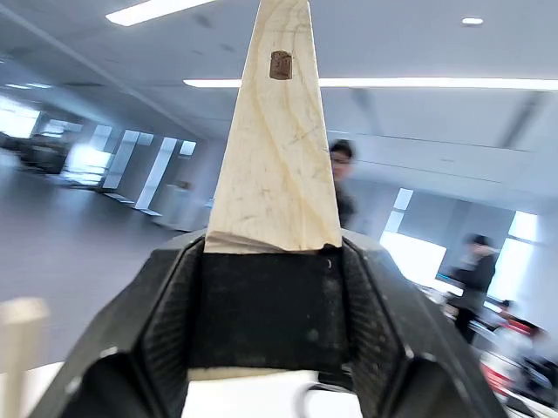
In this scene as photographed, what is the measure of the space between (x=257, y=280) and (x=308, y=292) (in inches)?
0.58

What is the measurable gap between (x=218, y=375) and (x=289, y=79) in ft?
0.338

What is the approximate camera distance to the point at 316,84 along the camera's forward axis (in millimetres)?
102

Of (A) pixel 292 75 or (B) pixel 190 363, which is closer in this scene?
(B) pixel 190 363

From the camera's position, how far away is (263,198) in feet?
0.276

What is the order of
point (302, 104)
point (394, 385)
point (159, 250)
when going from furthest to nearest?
1. point (302, 104)
2. point (159, 250)
3. point (394, 385)

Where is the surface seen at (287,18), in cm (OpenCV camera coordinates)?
(0.4, -8.9, 11.5)

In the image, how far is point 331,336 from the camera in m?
0.070

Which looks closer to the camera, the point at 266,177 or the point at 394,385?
the point at 394,385

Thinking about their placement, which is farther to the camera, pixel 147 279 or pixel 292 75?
pixel 292 75

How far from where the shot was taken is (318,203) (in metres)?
0.084

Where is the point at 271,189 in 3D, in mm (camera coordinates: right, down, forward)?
(-2, -11, 86)

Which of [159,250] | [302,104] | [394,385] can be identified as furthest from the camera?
[302,104]

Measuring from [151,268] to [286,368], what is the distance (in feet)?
0.142

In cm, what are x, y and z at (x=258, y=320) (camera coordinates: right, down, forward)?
(-0.6, 2.7, 7.2)

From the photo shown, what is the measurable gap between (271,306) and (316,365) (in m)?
0.019

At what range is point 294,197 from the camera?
0.278 ft

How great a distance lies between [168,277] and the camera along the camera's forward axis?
64 millimetres

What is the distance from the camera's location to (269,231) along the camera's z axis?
80 millimetres

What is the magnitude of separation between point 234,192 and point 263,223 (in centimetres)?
1.5

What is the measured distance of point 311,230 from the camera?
0.080m

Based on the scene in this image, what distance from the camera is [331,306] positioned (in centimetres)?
7.3

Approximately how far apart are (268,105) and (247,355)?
3.29 inches
